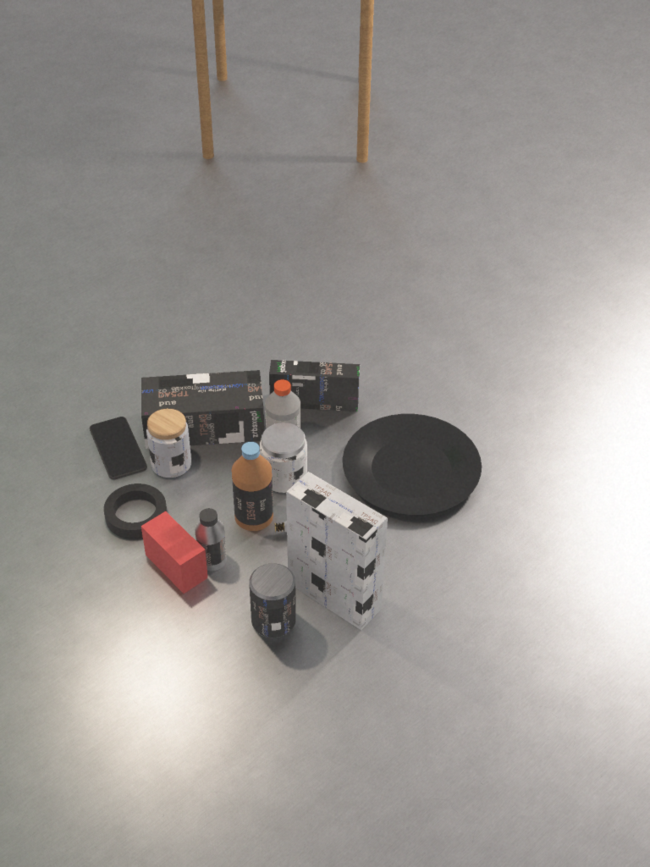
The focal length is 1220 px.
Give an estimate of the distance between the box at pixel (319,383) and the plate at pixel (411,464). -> 24 cm
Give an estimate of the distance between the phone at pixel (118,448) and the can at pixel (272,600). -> 53 cm
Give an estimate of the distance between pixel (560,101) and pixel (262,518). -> 165 cm
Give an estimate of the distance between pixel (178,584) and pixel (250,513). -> 18 cm
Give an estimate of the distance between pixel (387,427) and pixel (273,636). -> 52 cm
